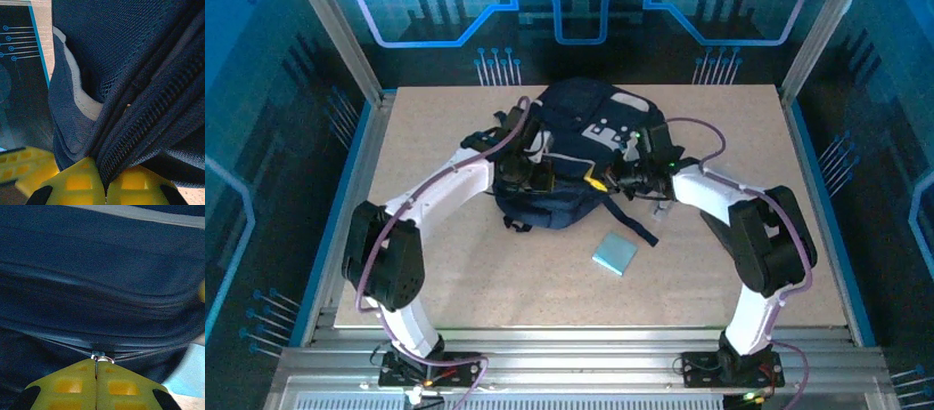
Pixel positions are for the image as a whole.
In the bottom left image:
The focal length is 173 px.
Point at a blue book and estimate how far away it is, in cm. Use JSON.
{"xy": [188, 370], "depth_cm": 25.0}
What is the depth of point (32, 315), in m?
0.105
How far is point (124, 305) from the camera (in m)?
0.103
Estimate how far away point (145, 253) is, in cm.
11.2
